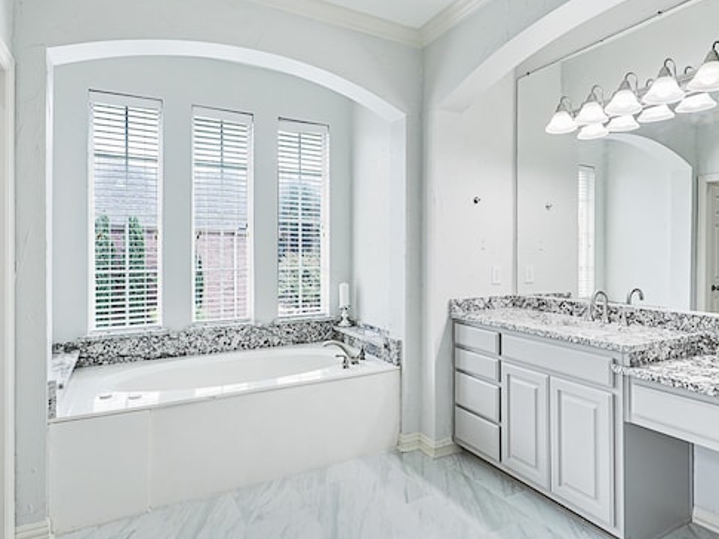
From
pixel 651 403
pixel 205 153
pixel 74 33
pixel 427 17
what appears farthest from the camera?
pixel 205 153

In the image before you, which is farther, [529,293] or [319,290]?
[319,290]

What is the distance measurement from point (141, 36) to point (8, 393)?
5.56 feet

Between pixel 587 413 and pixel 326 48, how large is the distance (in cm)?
240

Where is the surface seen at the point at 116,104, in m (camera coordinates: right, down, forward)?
(-1.70, -1.17, 3.68)

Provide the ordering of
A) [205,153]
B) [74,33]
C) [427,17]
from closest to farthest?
[74,33] < [427,17] < [205,153]

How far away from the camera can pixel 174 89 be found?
12.6 ft

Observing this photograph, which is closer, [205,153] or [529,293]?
[529,293]

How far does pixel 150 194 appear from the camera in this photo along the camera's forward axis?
384 centimetres

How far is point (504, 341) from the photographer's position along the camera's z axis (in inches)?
110

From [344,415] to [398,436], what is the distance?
1.41 feet

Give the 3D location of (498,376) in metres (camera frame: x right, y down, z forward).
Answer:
(0.79, 0.60, 2.84)

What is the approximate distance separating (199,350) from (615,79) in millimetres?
3362

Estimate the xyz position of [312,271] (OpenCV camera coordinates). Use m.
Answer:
(-0.39, 0.01, 4.42)

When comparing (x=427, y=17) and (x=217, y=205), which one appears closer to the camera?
(x=427, y=17)

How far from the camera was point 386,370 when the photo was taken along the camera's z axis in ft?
10.8

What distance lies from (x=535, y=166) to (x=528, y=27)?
44.1 inches

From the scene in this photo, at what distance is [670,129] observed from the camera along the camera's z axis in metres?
2.52

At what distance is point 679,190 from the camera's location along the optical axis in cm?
252

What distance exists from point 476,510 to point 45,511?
1972mm

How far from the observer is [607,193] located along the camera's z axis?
301cm

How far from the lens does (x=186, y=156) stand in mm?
3887

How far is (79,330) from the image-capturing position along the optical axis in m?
3.64
